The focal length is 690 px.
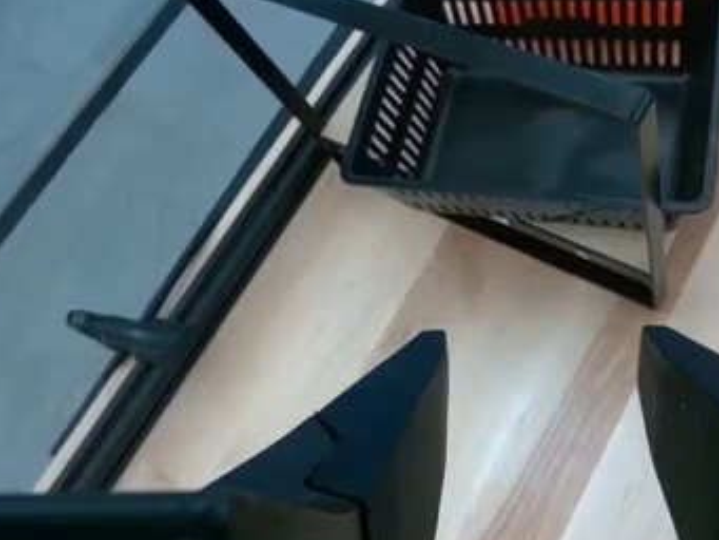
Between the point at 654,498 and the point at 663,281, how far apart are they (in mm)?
99

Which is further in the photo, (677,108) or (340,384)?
(340,384)

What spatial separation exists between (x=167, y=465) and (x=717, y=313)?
0.301 meters

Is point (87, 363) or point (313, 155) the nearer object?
point (313, 155)

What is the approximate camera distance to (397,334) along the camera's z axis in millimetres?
374

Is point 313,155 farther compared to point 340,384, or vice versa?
point 313,155

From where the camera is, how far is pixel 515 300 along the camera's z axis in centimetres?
35.4

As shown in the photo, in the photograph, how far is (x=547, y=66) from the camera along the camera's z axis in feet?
0.601

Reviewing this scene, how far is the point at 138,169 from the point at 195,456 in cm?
145.9

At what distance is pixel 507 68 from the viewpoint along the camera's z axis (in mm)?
190

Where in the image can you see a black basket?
(540,106)

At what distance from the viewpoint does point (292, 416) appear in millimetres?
380

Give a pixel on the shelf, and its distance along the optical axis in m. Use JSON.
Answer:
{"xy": [399, 32], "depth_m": 0.210}

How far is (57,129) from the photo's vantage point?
1.909 metres

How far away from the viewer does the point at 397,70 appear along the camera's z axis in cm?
32.6

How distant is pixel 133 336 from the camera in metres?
0.400

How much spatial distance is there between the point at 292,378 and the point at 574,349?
155 mm

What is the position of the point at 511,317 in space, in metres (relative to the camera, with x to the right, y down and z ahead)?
(0.080, 0.025, 0.351)

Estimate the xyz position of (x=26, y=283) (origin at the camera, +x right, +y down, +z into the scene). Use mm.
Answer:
(-757, 29, 1733)
